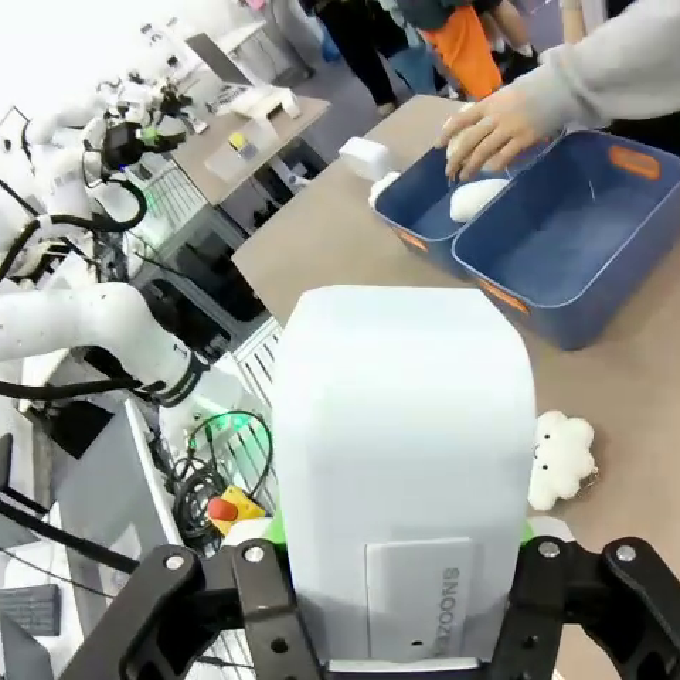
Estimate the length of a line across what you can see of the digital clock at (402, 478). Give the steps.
Physical size ≈ 4.7 cm
Edge pixels: (278, 478), (527, 478)
Size in pixels = 527 − 278 = 249 px
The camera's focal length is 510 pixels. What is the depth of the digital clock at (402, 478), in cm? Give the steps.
Depth = focal length × physical size / size in pixels = 510 × 4.7 / 249 = 9.6 cm
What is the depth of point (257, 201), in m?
3.160
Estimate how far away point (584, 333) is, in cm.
54.4
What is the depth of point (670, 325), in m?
0.522
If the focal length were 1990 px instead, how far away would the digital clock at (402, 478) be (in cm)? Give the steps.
Depth = focal length × physical size / size in pixels = 1990 × 4.7 / 249 = 37.6 cm
